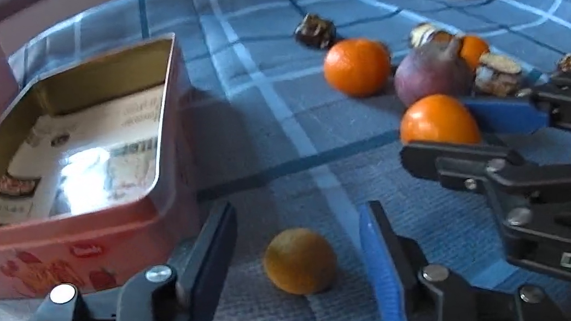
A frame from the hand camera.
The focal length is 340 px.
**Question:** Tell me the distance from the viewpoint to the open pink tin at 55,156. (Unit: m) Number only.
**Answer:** 0.208

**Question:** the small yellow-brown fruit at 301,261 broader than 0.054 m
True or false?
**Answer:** False

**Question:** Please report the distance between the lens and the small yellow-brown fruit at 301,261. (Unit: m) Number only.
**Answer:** 0.110

